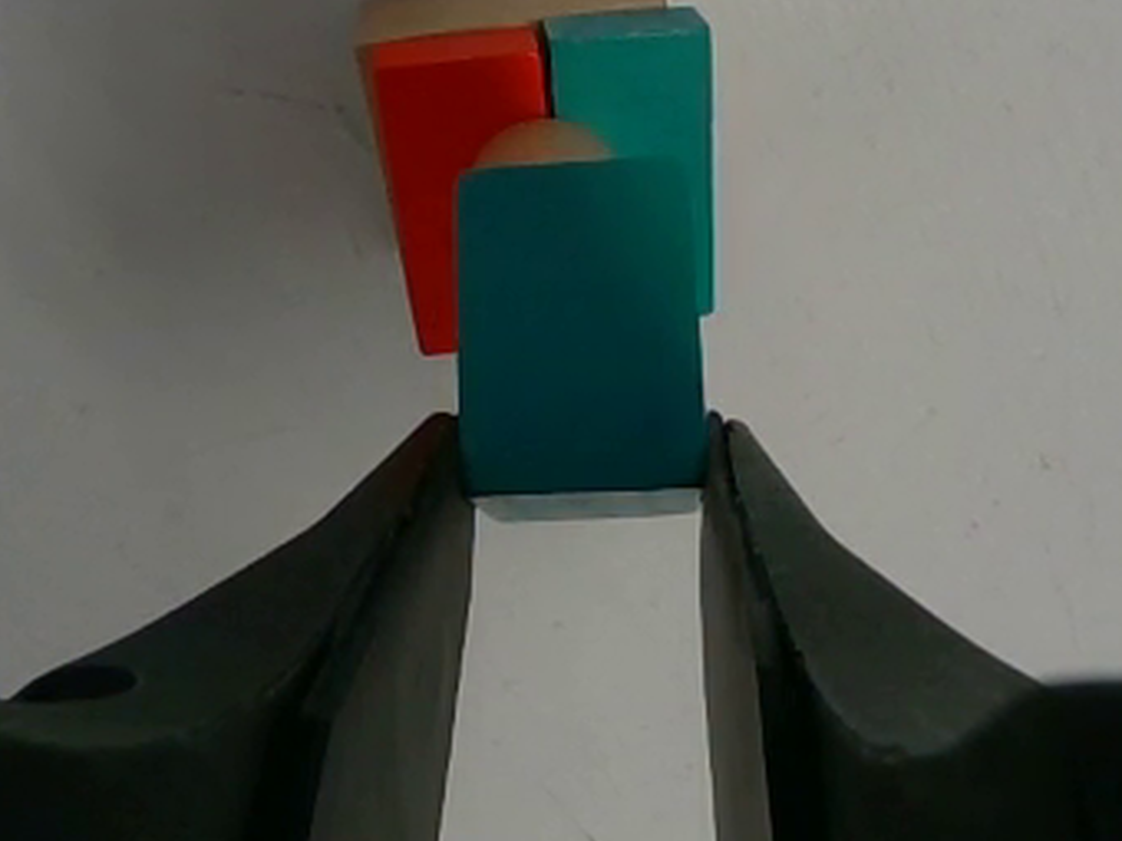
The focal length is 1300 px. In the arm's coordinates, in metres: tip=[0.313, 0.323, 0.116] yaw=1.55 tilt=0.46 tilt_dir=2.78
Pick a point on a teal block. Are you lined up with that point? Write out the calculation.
Teal block: at (582, 328)
Where the gripper would land: (589, 444)
Gap right in the image ≈ -0.001 m
Gap up in the image ≈ 0.019 m
Image right, in the arm's axes = (cos(yaw), sin(yaw)) = (cos(1.55), sin(1.55)) = (0.021, 1.000)
Image up, in the arm's axes = (-sin(yaw), cos(yaw)) = (-1.000, 0.021)
Move = gap right * image right + gap up * image up = -0.001 * (0.021, 1.000) + 0.019 * (-1.000, 0.021) = (-0.019, -0.001) m
Target = tip + move = (0.313, 0.323) + (-0.019, -0.001) = (0.294, 0.322) m
Distance to move = sqrt((-0.019)^2 + (-0.001)^2) = 0.019 m
Lined up (within 0.02 m)? 0.019 < 0.02, so yes
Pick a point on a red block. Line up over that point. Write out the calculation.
Red block: at (450, 90)
Where the gripper would land: (589, 444)
Gap right in the image ≈ -0.013 m
Gap up in the image ≈ 0.024 m
Image right, in the arm's axes = (cos(yaw), sin(yaw)) = (cos(1.55), sin(1.55)) = (0.021, 1.000)
Image up, in the arm's axes = (-sin(yaw), cos(yaw)) = (-1.000, 0.021)
Move = gap right * image right + gap up * image up = -0.013 * (0.021, 1.000) + 0.024 * (-1.000, 0.021) = (-0.024, -0.012) m
Target = tip + move = (0.313, 0.323) + (-0.024, -0.012) = (0.289, 0.311) m
Distance to move = sqrt((-0.024)^2 + (-0.012)^2) = 0.027 m
Lined up before the move (within 0.02 m)? 0.027 >= 0.02, so no
